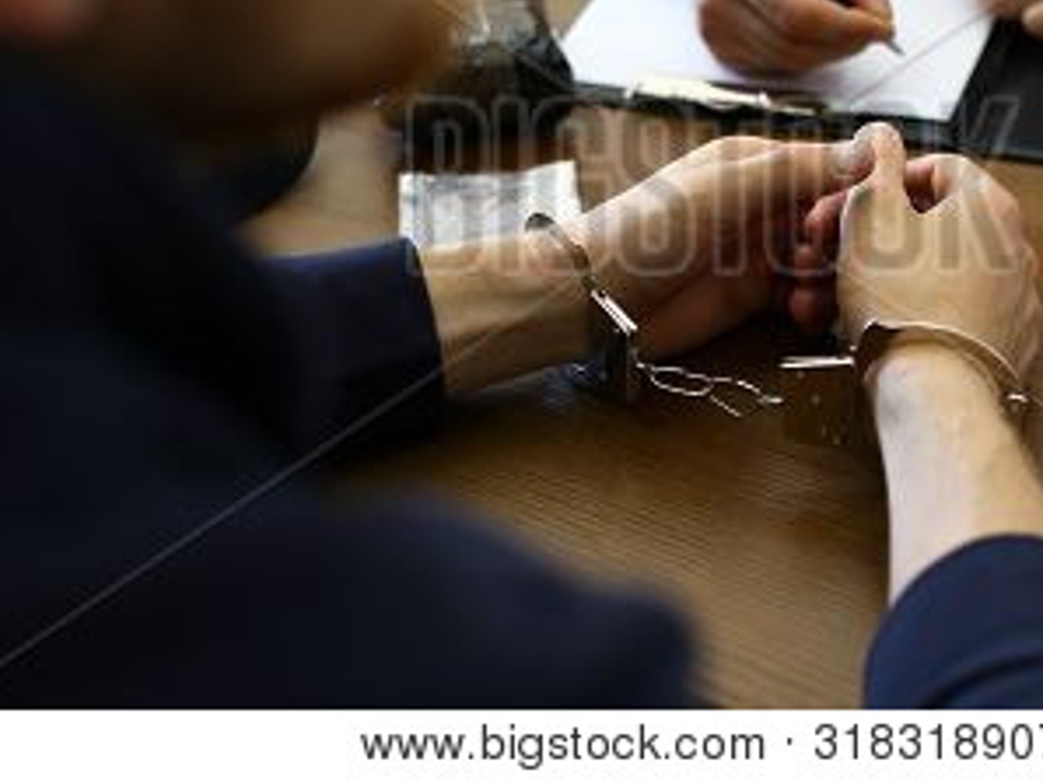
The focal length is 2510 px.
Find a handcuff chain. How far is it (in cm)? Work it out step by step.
Position in the image: (708, 386)
Opposite edges: (638, 369), (782, 403)
Size in the image = √((782 − 638)² + (403 − 369)²) = 148 px
True size ≈ 5.9 cm
Distance = focal length × true size ÷ size in the image = 2510 × 5.9 ÷ 148 = 100.1 cm
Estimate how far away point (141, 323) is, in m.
0.724
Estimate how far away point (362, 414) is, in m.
0.969
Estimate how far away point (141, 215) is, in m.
0.710
